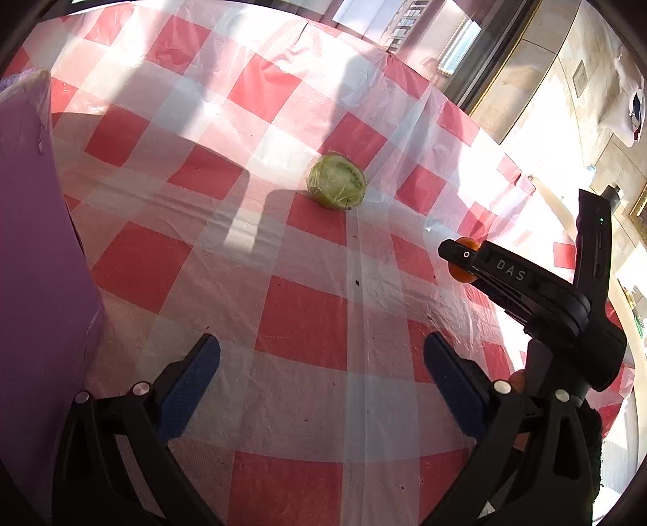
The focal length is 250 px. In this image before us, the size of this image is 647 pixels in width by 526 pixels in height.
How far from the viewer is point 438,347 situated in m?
0.09

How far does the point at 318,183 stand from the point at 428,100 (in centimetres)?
15.4

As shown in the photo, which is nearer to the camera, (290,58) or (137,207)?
(137,207)

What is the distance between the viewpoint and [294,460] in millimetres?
93

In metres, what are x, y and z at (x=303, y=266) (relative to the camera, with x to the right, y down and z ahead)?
(-0.014, 0.000, 0.180)

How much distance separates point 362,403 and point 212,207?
0.17 m

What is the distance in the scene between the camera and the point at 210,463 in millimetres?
76

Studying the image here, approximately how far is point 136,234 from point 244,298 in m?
0.09

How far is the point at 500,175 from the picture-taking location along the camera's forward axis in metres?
0.26

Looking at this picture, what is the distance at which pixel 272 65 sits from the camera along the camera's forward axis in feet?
0.57

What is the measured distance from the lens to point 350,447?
107 millimetres

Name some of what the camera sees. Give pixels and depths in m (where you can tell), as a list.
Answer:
- purple box [36, 251]
- orange [462, 273]: 0.194 m

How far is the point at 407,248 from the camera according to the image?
266mm

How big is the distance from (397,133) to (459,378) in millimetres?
243

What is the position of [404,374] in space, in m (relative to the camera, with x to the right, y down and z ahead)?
(0.056, 0.074, 0.155)

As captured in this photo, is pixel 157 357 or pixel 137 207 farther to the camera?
pixel 137 207

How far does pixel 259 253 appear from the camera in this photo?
170 mm

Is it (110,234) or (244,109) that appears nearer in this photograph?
(110,234)
